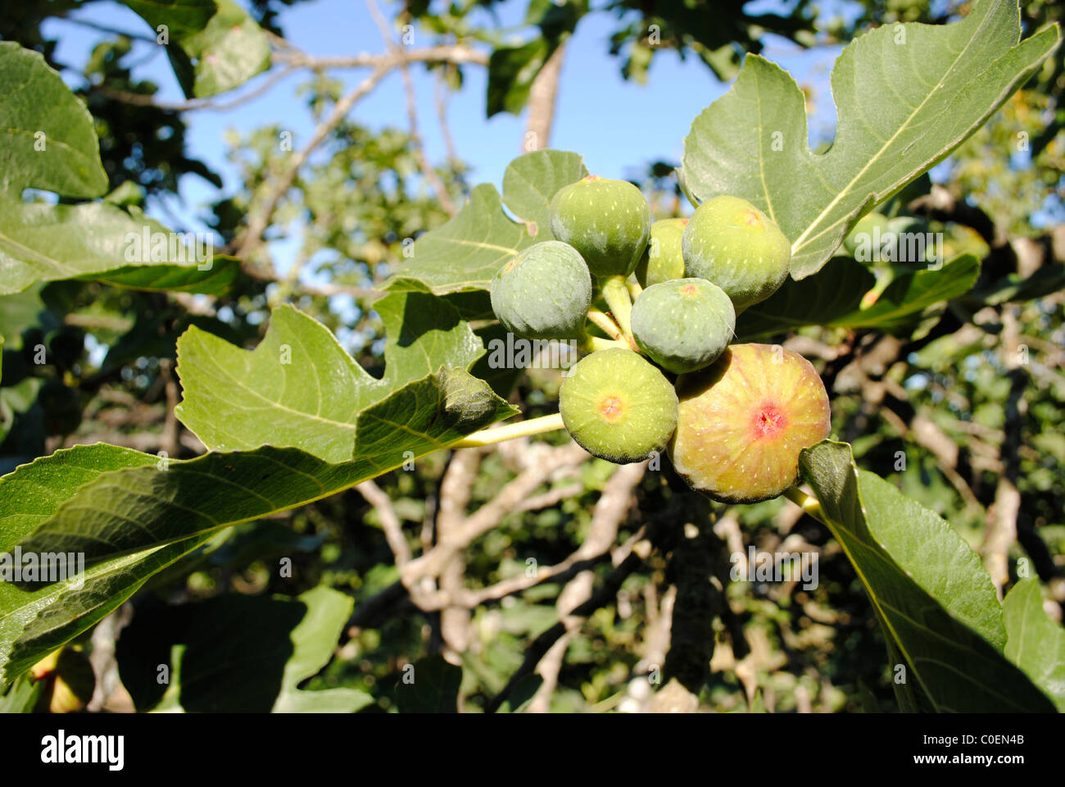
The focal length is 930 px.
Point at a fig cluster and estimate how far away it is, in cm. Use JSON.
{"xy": [667, 338], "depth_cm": 26.3}
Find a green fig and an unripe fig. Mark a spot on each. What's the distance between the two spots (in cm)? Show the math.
Green fig: at (618, 407), depth ≈ 26.5 cm
Unripe fig: at (748, 424), depth ≈ 27.4 cm
Offset across the image ≈ 3.9 cm
Depth offset = 27.4 - 26.5 = 0.9 cm
Distance = sqrt(offset across the image^2 + depth offset^2) = sqrt(3.9^2 + 0.9^2) = 4.0 cm
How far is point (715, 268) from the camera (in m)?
0.28
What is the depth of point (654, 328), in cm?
26.7
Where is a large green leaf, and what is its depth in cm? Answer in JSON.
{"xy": [265, 475], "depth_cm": 26.8}
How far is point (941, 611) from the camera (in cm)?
23.7
